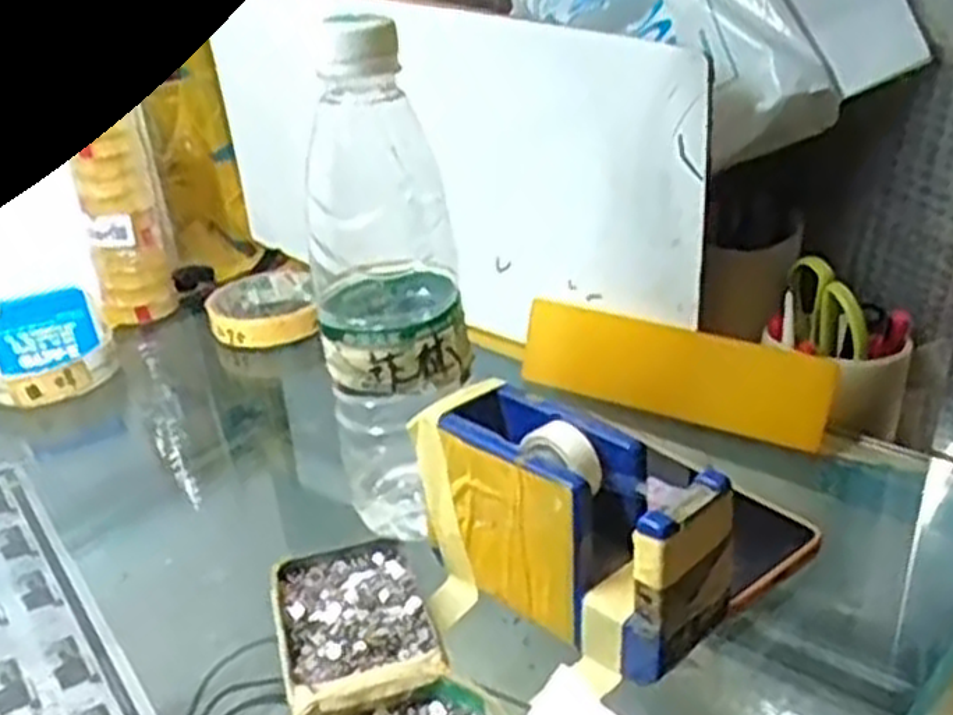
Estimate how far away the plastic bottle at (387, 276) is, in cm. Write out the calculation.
Edge pixels: (344, 12), (421, 540)
True size ≈ 23.5 cm
Apparent size = sqrt((421 - 344)^2 + (540 - 12)^2) = 534 px
Focal length ≈ 1000 px
Depth = focal length * true size / apparent size = 1000 * 23.5 / 534 = 44.0 cm
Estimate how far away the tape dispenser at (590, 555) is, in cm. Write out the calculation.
Edge pixels: (408, 422), (784, 579)
True size ≈ 16.4 cm
Apparent size = sqrt((784 - 408)^2 + (579 - 422)^2) = 407 px
Depth = focal length * true size / apparent size = 1000 * 16.4 / 407 = 40.3 cm
